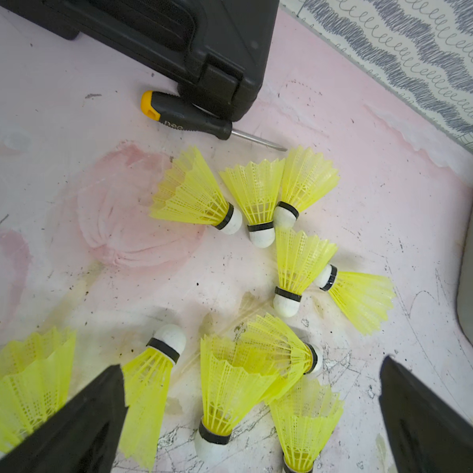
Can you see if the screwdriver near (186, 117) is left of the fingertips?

Yes.

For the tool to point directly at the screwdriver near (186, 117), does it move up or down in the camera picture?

Up.

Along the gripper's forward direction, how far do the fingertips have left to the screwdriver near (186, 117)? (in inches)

8.1 in.

